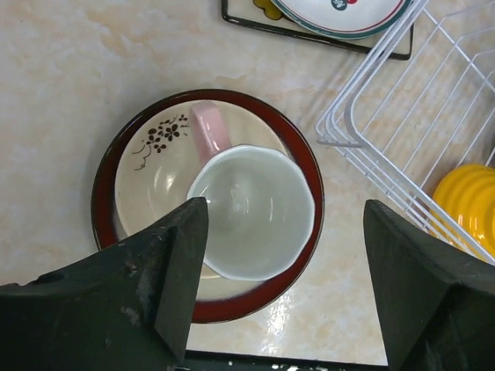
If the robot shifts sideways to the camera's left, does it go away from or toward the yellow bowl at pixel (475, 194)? away from
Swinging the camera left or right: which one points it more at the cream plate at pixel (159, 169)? left
